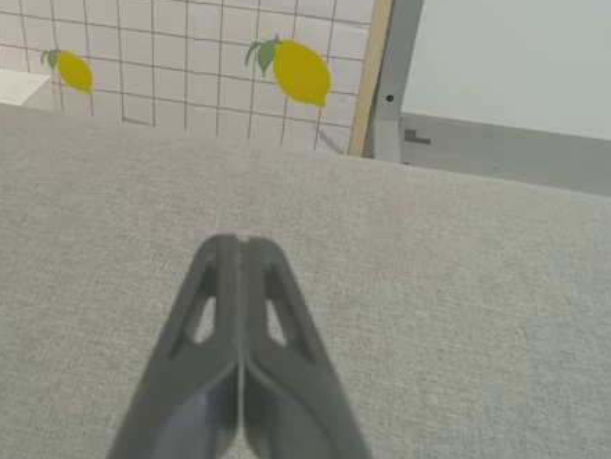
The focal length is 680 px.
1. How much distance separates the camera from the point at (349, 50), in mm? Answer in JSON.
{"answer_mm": 907}
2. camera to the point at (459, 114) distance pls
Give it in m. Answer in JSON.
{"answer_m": 1.137}
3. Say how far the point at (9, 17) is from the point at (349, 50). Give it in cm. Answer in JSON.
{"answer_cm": 49.0}
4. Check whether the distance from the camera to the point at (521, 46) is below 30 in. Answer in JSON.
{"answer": false}
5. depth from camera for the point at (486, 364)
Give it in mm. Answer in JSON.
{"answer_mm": 312}
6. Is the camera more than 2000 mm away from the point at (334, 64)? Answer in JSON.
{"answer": false}
